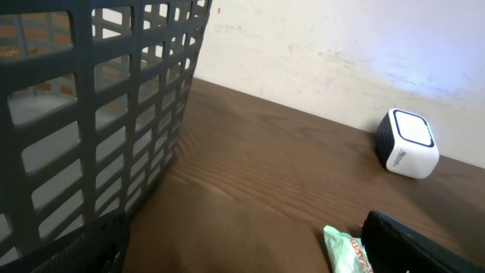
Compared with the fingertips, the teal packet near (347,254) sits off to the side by 11.1 centimetres right.
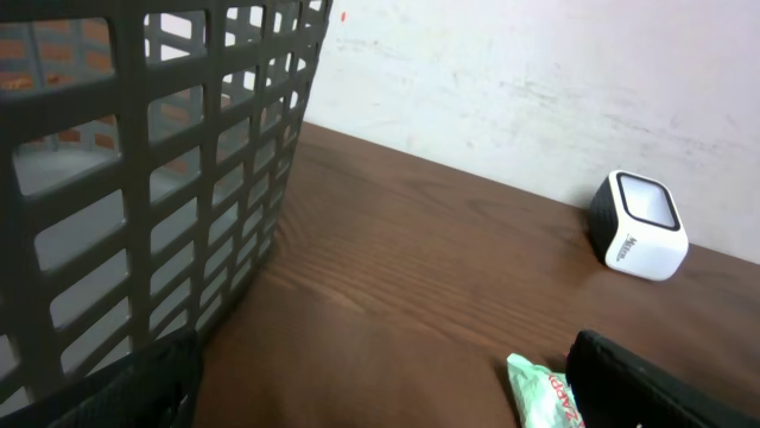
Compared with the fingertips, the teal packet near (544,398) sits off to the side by 11.1 centimetres right.
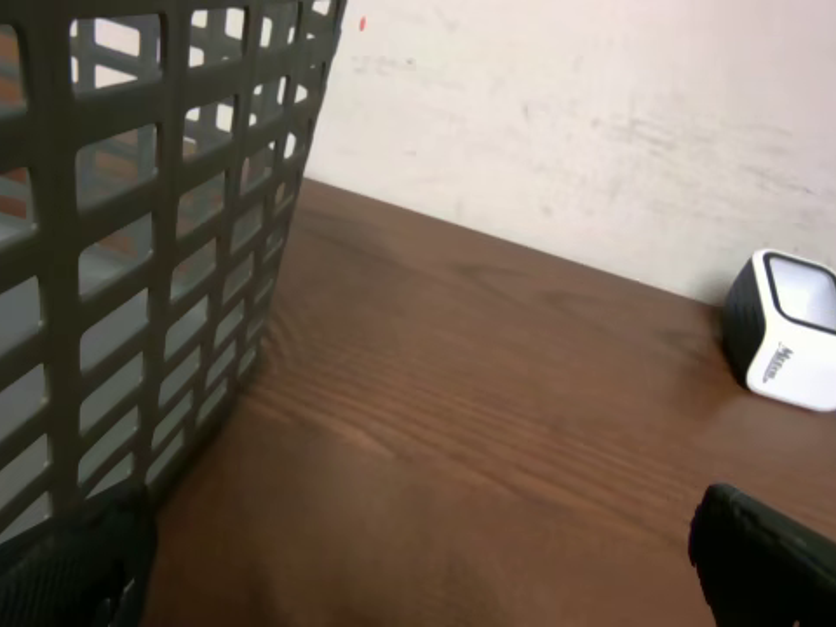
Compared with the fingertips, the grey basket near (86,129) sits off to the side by 6.3 centimetres left.
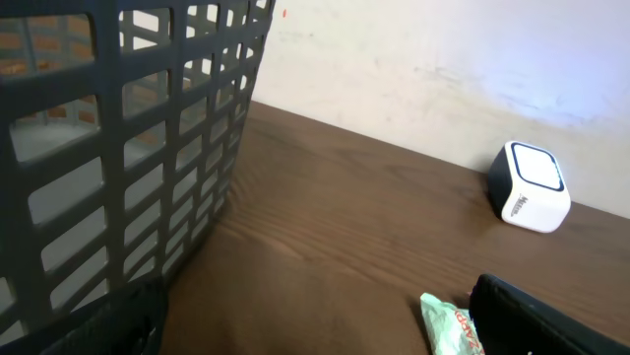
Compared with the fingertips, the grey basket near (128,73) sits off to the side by 6.2 centimetres left.
